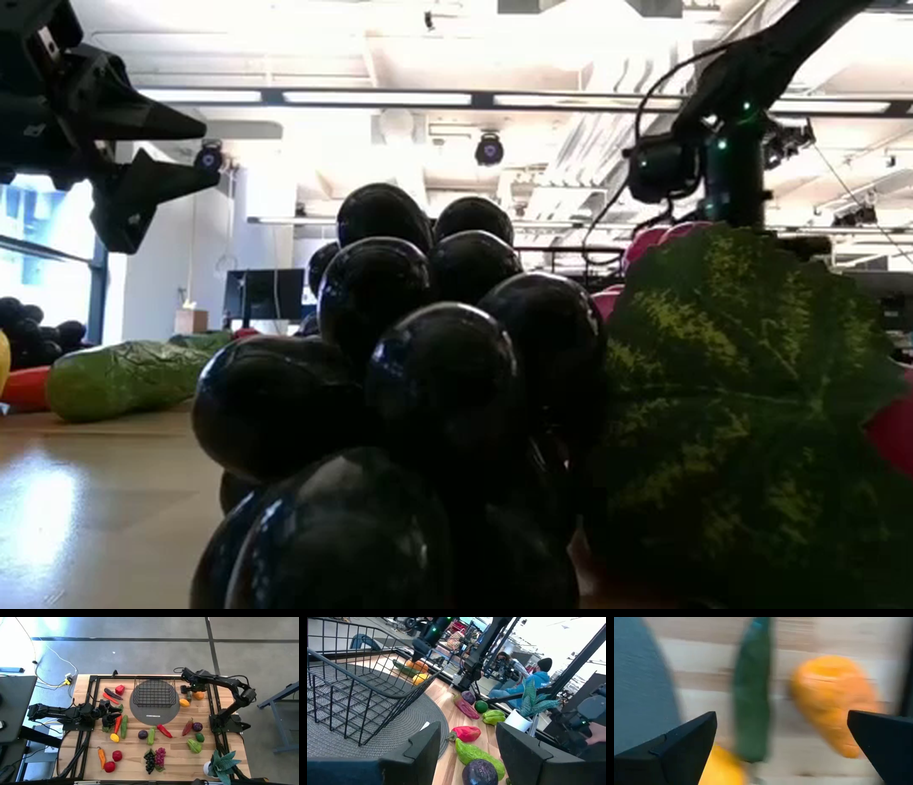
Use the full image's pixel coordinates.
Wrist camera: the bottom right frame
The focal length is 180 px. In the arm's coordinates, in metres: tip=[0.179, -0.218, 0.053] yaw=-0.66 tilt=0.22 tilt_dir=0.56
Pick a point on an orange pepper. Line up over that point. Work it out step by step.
Orange pepper: at (834, 703)
Where the gripper would land: (772, 696)
Offset right in the image ≈ 0.040 m
Offset up in the image ≈ 0.004 m
Image right, in the arm's axes = (cos(yaw), sin(yaw)) = (cos(-0.66), sin(-0.66)) = (0.790, -0.613)
Image up, in the arm's axes = (-sin(yaw), cos(yaw)) = (0.613, 0.790)
Move = offset right · image right + offset up · image up = 0.040 · (0.790, -0.613) + 0.004 · (0.613, 0.790) = (0.034, -0.021) m
Goal = tip + move = (0.179, -0.218) + (0.034, -0.021) = (0.213, -0.239) m
Distance to move = √(0.034² + (-0.021)²) = 0.040 m
Lined up to begin with (within 0.02 m)? 0.040 ≥ 0.02, so no
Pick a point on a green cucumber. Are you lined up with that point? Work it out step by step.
Green cucumber: at (752, 683)
Where the gripper would land: (772, 696)
Offset right in the image ≈ -0.020 m
Offset up in the image ≈ 0.017 m
Image right, in the arm's axes = (cos(yaw), sin(yaw)) = (cos(-0.66), sin(-0.66)) = (0.790, -0.613)
Image up, in the arm's axes = (-sin(yaw), cos(yaw)) = (0.613, 0.790)
Move = offset right · image right + offset up · image up = -0.020 · (0.790, -0.613) + 0.017 · (0.613, 0.790) = (-0.005, 0.026) m
Goal = tip + move = (0.179, -0.218) + (-0.005, 0.026) = (0.174, -0.192) m
Distance to move = √((-0.005)² + 0.026²) = 0.026 m
Lined up (within 0.02 m)? 0.026 ≥ 0.02, so no
